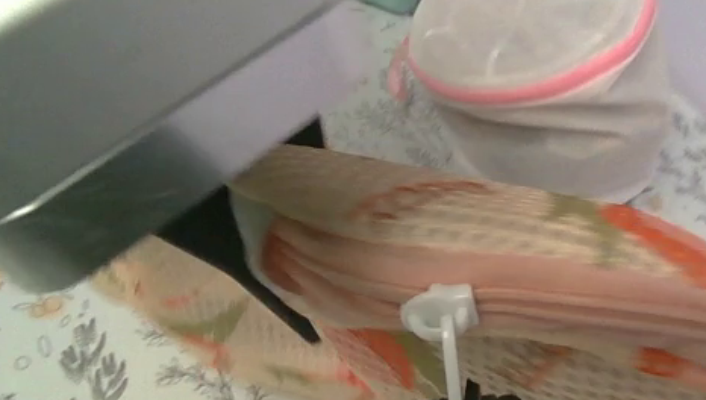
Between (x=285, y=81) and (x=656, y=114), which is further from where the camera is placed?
(x=656, y=114)

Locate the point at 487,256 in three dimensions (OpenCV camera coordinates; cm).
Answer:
(1.9, 0.8, 9.1)

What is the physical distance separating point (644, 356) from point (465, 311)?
27 millimetres

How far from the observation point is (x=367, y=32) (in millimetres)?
549

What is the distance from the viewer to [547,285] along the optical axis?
0.087 m

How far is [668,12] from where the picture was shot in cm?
59.9

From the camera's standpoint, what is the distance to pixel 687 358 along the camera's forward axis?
0.087 metres

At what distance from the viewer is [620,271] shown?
0.085m

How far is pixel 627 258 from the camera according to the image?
3.40 inches

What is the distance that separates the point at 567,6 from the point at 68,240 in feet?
1.313

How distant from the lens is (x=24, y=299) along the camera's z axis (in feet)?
1.154

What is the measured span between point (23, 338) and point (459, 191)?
0.300 metres

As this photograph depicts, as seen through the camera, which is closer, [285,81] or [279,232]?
[285,81]

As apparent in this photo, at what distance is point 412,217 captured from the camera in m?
0.100

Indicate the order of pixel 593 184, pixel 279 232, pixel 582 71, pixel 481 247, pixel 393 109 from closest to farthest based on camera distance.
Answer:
pixel 481 247
pixel 279 232
pixel 582 71
pixel 593 184
pixel 393 109

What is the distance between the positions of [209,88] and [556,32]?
369 millimetres

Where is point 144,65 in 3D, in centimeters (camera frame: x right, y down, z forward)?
(-1.6, -1.1, 5.5)

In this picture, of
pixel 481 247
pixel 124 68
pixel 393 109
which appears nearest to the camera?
pixel 124 68

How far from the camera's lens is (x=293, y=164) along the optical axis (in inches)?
4.67

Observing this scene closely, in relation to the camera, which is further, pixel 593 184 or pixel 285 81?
pixel 593 184

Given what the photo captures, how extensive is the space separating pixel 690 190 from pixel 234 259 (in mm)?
484

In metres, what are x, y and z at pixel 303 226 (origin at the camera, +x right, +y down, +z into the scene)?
(-0.008, 0.004, 0.110)

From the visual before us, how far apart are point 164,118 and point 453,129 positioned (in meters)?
0.408
